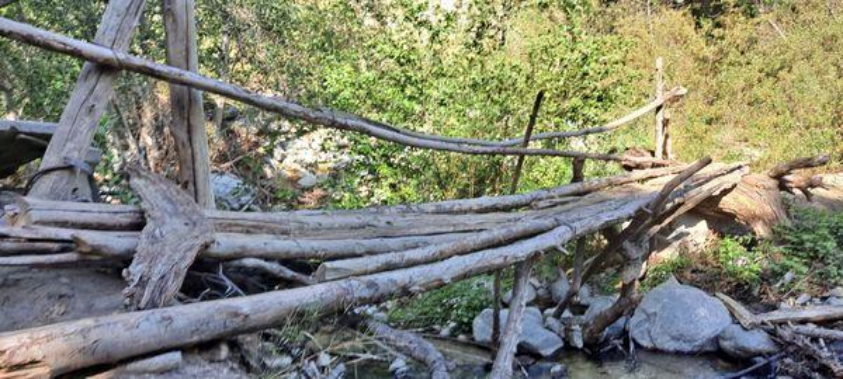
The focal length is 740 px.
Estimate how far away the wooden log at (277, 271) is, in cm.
237.3
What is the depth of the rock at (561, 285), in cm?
596.3
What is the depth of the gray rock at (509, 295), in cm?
581.2
